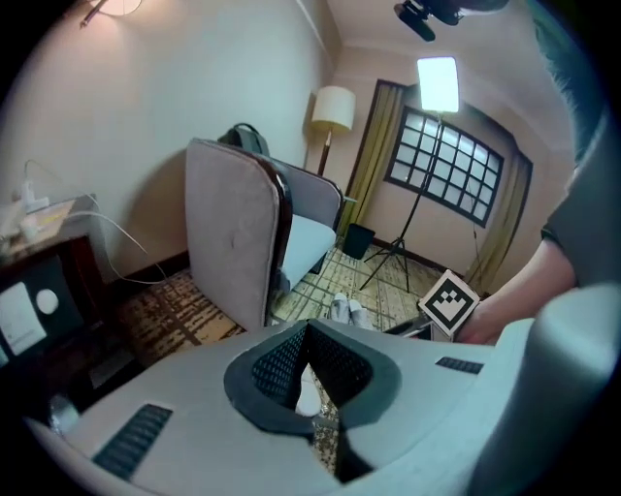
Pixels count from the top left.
From where the camera sits, does pixel 268,296 lie nearer than the bin seen at 358,240? (yes/no) yes
Please tell me the depth of pixel 296,163 as seen from the camera. A rough figure will do. approx. 59 inches
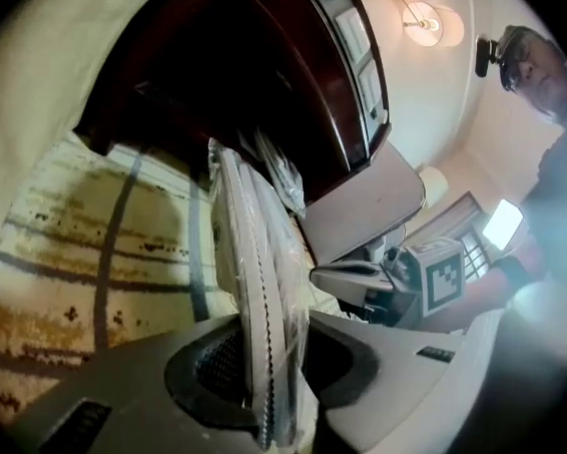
From where the camera sits, does pixel 177,283 lie nearer than pixel 247,139? (yes/no) yes
Please tell me the depth of pixel 363,147 as seen from the camera. A rough figure will do. approx. 13 inches
